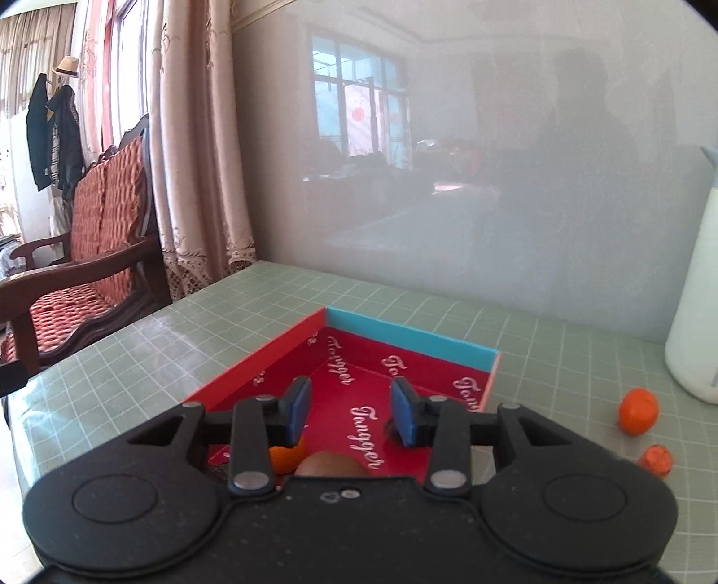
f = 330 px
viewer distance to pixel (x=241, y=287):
52.3 centimeters.
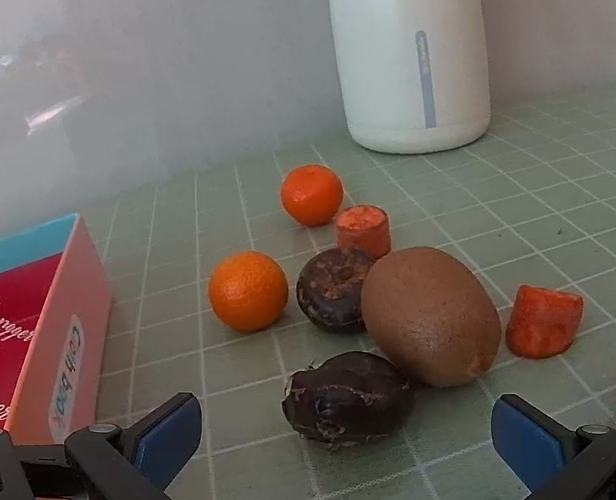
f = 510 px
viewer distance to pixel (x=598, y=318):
20.7 centimeters.
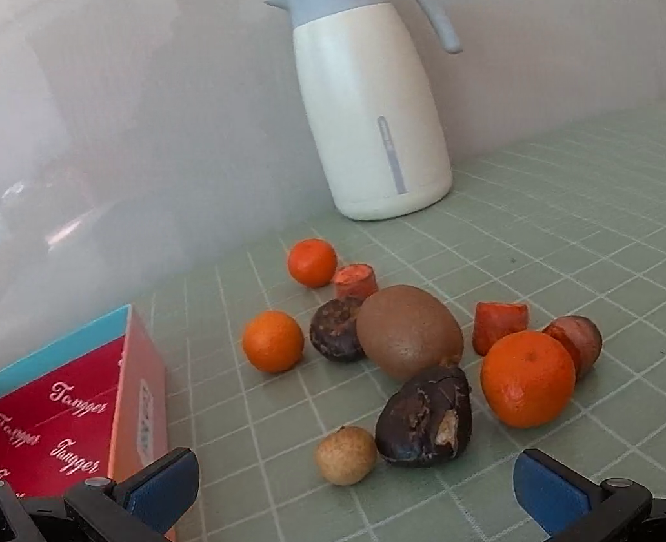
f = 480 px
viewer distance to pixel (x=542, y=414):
18.2 centimeters.
